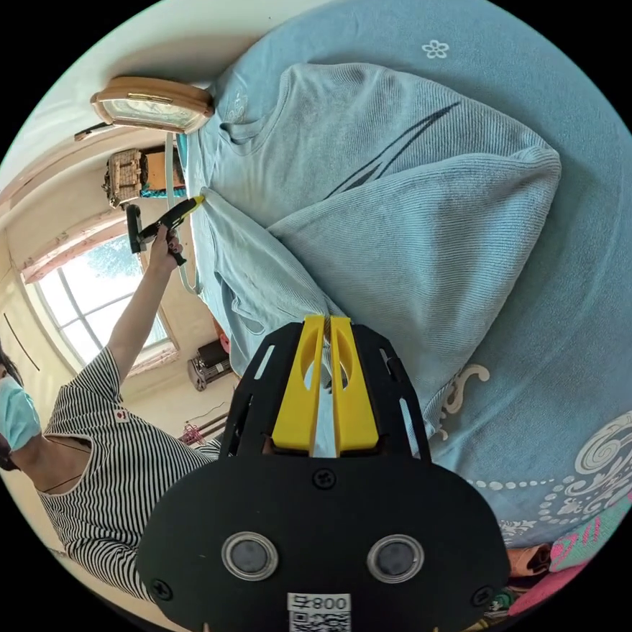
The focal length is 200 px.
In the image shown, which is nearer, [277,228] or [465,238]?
[465,238]

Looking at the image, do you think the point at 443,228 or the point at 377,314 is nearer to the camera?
the point at 443,228

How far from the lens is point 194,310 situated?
182.70 inches

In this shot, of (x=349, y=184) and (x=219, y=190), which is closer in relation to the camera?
(x=349, y=184)

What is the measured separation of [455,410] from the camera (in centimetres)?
23.0

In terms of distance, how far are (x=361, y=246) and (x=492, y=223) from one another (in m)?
0.15

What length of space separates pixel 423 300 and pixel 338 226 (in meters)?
0.15

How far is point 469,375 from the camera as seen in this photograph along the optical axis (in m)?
0.20

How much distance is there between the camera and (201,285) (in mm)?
1334

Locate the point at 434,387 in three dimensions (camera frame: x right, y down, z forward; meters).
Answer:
(0.154, 0.093, 0.222)

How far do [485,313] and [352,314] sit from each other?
0.595 feet

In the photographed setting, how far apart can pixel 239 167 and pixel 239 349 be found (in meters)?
0.79

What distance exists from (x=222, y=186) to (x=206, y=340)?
5719mm

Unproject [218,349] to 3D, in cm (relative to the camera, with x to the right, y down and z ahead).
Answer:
(-279.2, 94.1, 534.1)

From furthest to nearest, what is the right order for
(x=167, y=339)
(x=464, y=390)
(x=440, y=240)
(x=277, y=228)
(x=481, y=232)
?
(x=167, y=339), (x=277, y=228), (x=464, y=390), (x=440, y=240), (x=481, y=232)

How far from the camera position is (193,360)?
517.6 cm

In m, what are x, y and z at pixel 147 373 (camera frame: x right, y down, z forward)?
(-4.759, 1.548, 4.370)

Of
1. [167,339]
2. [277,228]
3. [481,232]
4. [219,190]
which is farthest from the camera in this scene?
[167,339]

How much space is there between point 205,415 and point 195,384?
1.00 metres

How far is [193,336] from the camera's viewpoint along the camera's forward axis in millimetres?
4976

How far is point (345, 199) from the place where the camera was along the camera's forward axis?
0.23 meters

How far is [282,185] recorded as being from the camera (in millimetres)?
317

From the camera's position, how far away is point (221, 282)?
0.81 metres
